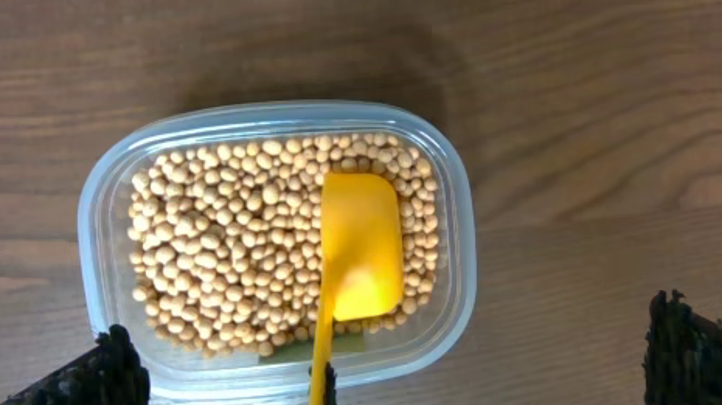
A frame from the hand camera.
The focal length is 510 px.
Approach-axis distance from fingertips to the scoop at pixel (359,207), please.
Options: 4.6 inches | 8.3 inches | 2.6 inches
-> 4.6 inches
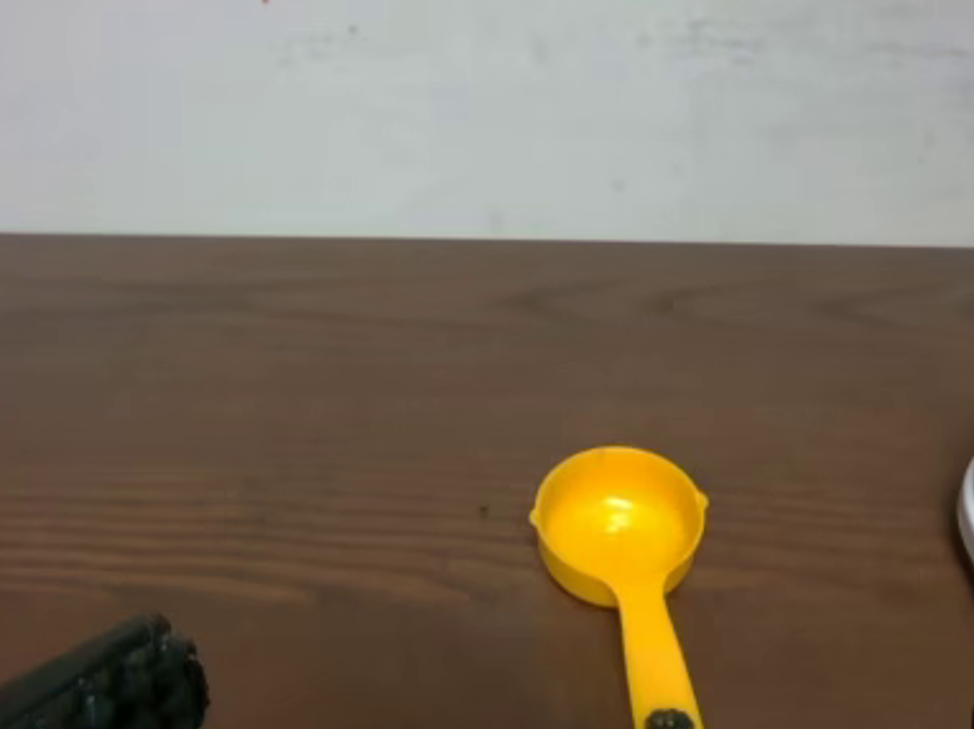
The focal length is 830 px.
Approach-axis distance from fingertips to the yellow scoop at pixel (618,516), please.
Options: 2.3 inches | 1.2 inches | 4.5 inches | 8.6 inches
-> 8.6 inches
